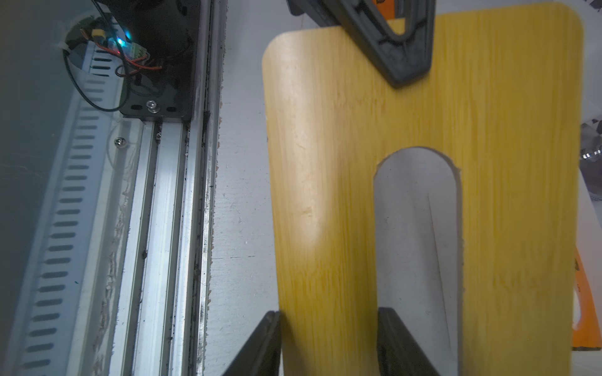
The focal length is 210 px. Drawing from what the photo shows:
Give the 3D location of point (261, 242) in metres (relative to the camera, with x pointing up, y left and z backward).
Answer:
(-0.050, 0.060, -0.239)

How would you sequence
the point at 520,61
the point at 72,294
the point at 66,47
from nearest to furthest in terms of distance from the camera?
the point at 520,61, the point at 72,294, the point at 66,47

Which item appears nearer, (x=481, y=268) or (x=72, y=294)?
(x=481, y=268)

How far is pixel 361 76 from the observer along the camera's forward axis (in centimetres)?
8.4

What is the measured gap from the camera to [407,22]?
8.1 cm

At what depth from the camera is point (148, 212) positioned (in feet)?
0.741

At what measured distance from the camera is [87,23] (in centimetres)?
25.6

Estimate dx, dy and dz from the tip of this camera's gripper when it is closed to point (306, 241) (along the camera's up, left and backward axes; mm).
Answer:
(33, 4, 8)

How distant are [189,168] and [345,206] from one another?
223 millimetres

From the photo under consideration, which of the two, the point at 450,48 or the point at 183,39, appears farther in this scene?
the point at 183,39

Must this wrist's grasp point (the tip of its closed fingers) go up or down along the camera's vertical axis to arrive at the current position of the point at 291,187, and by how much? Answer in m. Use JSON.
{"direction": "up", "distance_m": 0.054}

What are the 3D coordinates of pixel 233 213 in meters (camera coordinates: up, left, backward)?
(-0.019, 0.092, -0.241)

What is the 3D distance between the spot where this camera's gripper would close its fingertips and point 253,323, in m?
0.154

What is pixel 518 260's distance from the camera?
86 mm

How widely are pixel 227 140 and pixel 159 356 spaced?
218 millimetres

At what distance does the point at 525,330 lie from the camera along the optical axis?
8.6cm

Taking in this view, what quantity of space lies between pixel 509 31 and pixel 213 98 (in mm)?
290

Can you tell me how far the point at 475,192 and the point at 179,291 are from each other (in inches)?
9.97

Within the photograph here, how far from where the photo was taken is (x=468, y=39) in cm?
8.3

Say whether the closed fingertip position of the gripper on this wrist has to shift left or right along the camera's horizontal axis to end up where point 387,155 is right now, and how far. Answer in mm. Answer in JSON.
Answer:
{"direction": "right", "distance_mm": 29}

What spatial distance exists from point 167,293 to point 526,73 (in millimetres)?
295

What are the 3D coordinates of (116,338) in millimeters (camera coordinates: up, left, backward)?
(-122, 182, -192)

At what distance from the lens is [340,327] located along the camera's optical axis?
8.8 cm

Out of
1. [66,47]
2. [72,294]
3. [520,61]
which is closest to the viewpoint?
[520,61]

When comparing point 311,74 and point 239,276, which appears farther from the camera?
point 239,276

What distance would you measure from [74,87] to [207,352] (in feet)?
1.016

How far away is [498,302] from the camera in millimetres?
86
